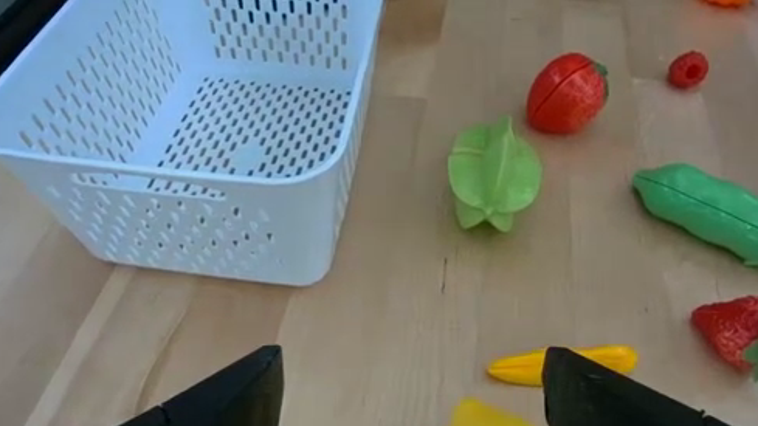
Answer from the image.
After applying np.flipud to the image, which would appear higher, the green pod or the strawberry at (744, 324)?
the strawberry
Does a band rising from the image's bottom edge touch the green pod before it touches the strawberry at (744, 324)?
no
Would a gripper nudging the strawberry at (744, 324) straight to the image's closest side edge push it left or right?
right
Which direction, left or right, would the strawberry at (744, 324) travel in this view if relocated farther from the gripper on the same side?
right
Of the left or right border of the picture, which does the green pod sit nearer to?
right
